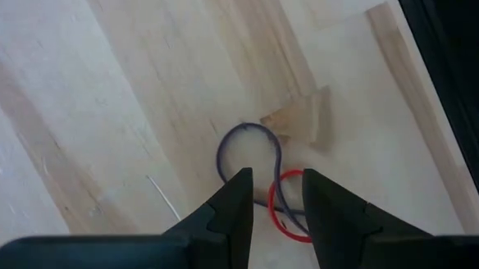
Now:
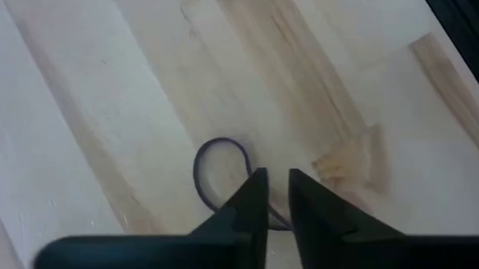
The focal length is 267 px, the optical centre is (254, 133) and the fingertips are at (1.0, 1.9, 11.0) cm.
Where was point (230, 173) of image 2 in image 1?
[173, 121]
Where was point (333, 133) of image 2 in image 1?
[284, 91]
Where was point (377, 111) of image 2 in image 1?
[329, 74]
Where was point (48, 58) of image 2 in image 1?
out of view
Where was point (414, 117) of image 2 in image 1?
[363, 83]
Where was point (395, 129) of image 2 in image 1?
[344, 93]
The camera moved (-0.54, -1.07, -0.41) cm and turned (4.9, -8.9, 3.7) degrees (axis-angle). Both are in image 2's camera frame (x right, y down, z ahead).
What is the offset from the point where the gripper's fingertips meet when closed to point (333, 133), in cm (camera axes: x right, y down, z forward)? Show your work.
In image 1: (284, 91)
Lens distortion: small
With the camera's turn undone = (284, 91) rotated by (-4.9, 8.9, -3.7) degrees = (324, 110)
Shift in y = 110 - 133 = -23 px
Pixels from centre = 110 - 133 = -23 px
Depth = (focal length × move down - pixels from centre × move ahead) / shift = (267 × (-1.07) - (-23) × (-0.41)) / (-23) = (-285.69 - 9.43) / (-23) = -295.12 / (-23) = 12.8 cm
Right of the camera = (x - centre x) × depth / focal length = (333 - 254) × 12.8 / 267 = 3.8 cm
Down from the camera = (y - centre y) × depth / focal length = (133 - 133) × 12.8 / 267 = 0.0 cm
Offset = (right, down, depth) - fingertips = (3.8, 0.0, 12.8) - (1.0, 1.9, 11.0) = (2.8, -1.9, 1.8) cm
Between the fingers? no
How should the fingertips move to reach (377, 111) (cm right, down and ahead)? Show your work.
In image 1: (329, 74)
Lens distortion: small
With the camera's turn undone = (329, 74) rotated by (-4.9, 8.9, -3.7) degrees = (371, 89)
Shift in y = 89 - 111 = -22 px
Pixels from centre = 89 - 133 = -44 px
Depth = (focal length × move down - pixels from centre × move ahead) / shift = (267 × (-1.07) - (-44) × (-0.41)) / (-22) = (-285.69 - 18.04) / (-22) = -303.73 / (-22) = 13.8 cm
Right of the camera = (x - centre x) × depth / focal length = (377 - 254) × 13.8 / 267 = 6.4 cm
Down from the camera = (y - centre y) × depth / focal length = (111 - 133) × 13.8 / 267 = -1.1 cm
Offset = (right, down, depth) - fingertips = (6.4, -1.1, 13.8) - (1.0, 1.9, 11.0) = (5.4, -3.0, 2.8) cm
Between the fingers? no
